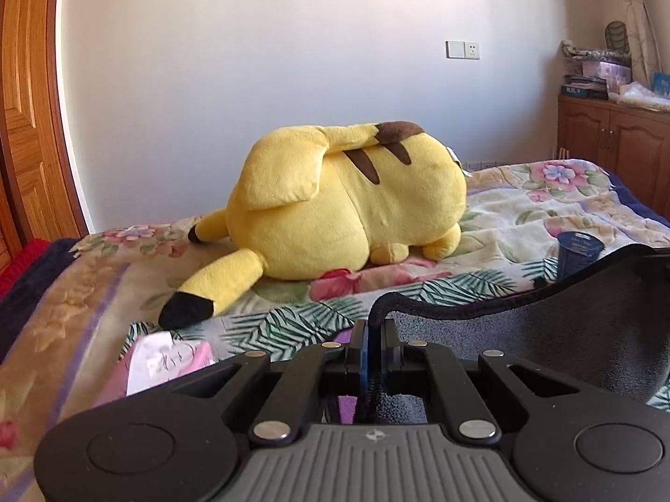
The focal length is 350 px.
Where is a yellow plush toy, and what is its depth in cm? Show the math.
Pixel: (354, 214)
Edges: (280, 128), (319, 278)
Size in pixels = √((319 - 280)² + (278 - 128)²) = 155 px
Physical size ≈ 22.3 cm
Distance = focal length × physical size / size in pixels = 350 × 22.3 / 155 = 50.4 cm
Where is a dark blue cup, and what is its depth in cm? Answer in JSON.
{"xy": [580, 251], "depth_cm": 37.2}
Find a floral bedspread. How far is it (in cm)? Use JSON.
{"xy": [537, 214], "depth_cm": 67.2}
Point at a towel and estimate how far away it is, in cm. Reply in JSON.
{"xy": [560, 335], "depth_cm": 20.2}
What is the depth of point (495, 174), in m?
0.84
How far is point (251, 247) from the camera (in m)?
0.45
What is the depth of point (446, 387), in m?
0.08
